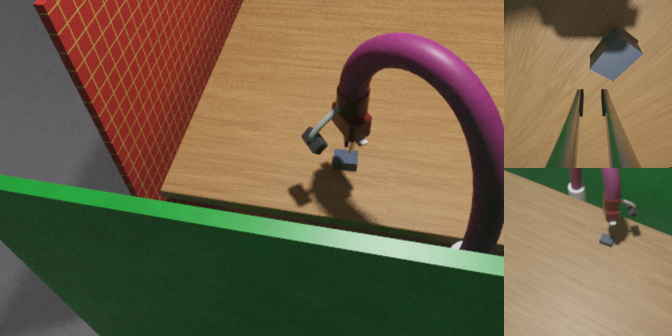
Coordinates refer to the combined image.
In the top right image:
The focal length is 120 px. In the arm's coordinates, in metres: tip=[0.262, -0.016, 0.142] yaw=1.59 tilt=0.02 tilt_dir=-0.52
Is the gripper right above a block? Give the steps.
Block: pixel (615, 55)
Going straight down, the gripper lands at: (592, 41)
Error right in the picture ≈ 0.029 m
Error up in the picture ≈ -0.005 m
Picture right, in the arm's axes = (cos(yaw), sin(yaw)) = (cos(1.59), sin(1.59)) = (-0.019, 1.000)
Picture up, in the arm's axes = (-sin(yaw), cos(yaw)) = (-1.000, -0.019)
Move = error right * picture right + error up * picture up = 0.029 * (-0.019, 1.000) + (-0.005) * (-1.000, -0.019) = (0.004, 0.029) m
Goal = tip + move = (0.262, -0.016) + (0.004, 0.029) = (0.266, 0.013) m
Distance to move = sqrt(0.004^2 + 0.029^2) = 0.029 m
Lined up (within 0.02 m)? 0.029 >= 0.02, so no
